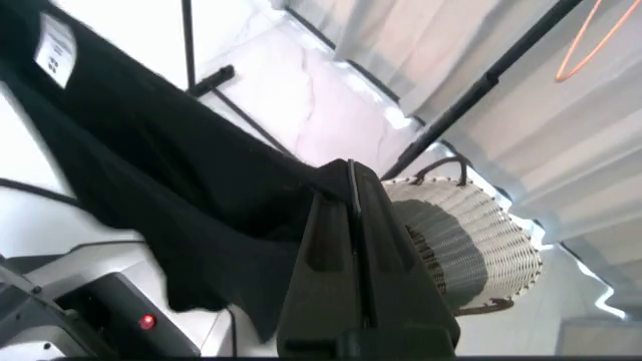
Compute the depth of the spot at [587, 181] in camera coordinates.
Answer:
1.14 metres.
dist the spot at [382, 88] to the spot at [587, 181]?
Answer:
0.87 metres.
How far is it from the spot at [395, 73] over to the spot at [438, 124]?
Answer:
0.89 metres.
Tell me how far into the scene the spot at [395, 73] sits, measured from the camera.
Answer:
1.44 metres.
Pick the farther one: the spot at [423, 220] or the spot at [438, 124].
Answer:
The spot at [423, 220].
